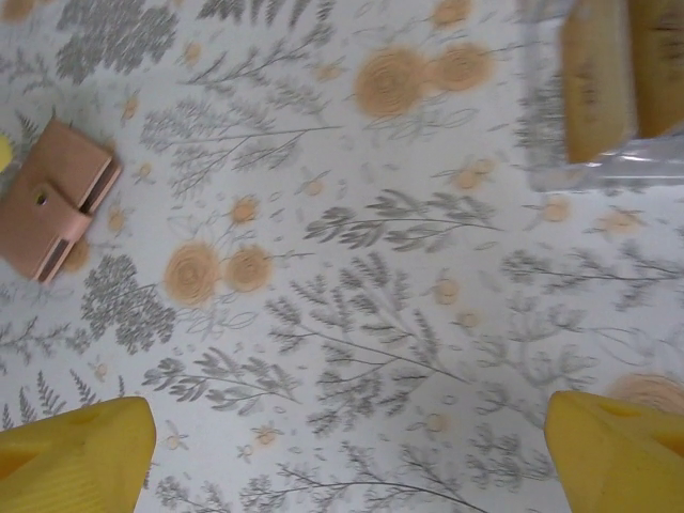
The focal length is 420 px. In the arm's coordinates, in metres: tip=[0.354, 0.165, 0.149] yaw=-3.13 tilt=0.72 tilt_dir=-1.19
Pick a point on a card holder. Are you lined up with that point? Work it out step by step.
Card holder: pixel (51, 201)
Going straight down, the gripper lands at: (427, 377)
Gap right in the image ~ -0.249 m
Gap up in the image ~ 0.120 m
Image right, in the arm's axes = (cos(yaw), sin(yaw)) = (cos(-3.13), sin(-3.13)) = (-1.000, -0.012)
Image up, in the arm's axes = (-sin(yaw), cos(yaw)) = (0.012, -1.000)
Move = gap right * image right + gap up * image up = -0.249 * (-1.000, -0.012) + 0.120 * (0.012, -1.000) = (0.250, -0.117) m
Target = tip + move = (0.354, 0.165) + (0.250, -0.117) = (0.604, 0.048) m
Distance to move = sqrt(0.250**2 + (-0.117)**2) = 0.276 m
Lined up (within 0.02 m)? 0.276 >= 0.02, so no
